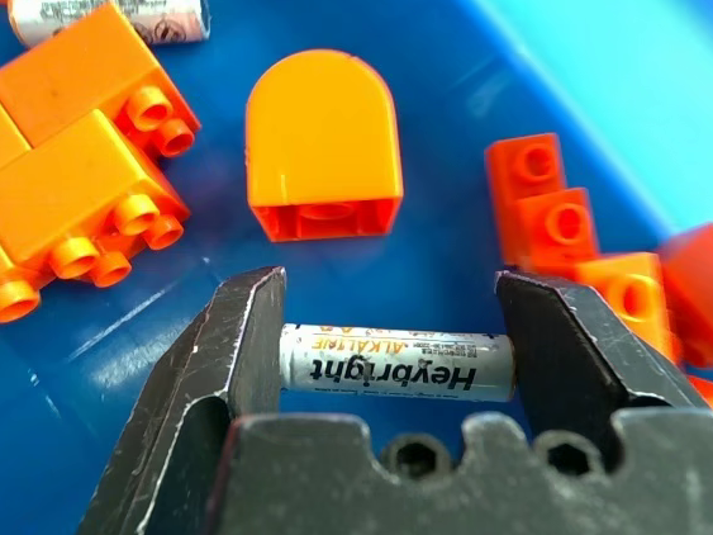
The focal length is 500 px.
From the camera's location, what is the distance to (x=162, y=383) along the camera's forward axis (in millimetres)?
66

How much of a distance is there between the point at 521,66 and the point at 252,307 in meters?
0.104

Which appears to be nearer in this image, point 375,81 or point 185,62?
point 375,81

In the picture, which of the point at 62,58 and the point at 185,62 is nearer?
the point at 62,58

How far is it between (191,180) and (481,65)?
8.4 cm

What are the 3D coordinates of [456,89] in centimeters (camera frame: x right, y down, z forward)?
(2.7, -4.8, 13.4)

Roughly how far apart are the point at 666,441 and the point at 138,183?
0.103m

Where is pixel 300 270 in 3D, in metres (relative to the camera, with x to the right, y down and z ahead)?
(-0.014, 0.001, 0.125)

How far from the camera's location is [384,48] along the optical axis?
0.137m

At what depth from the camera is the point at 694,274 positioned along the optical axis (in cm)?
10.8

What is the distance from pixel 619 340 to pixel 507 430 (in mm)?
25

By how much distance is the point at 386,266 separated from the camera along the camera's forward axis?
4.92 inches

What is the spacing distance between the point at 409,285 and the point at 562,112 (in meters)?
0.065

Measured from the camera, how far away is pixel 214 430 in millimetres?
64

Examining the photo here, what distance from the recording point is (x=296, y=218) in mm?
123

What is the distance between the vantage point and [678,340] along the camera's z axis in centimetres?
11.4

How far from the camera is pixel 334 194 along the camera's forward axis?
10.1 centimetres

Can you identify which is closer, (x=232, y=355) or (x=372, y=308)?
(x=232, y=355)

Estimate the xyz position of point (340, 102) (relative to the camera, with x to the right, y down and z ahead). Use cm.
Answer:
(-0.3, -3.5, 10.6)

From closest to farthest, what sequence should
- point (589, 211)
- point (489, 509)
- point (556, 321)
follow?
point (489, 509) → point (556, 321) → point (589, 211)

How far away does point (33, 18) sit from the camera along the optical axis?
12.7 cm

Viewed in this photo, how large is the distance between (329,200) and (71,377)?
7.8 centimetres

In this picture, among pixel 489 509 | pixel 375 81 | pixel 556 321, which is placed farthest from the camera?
pixel 375 81
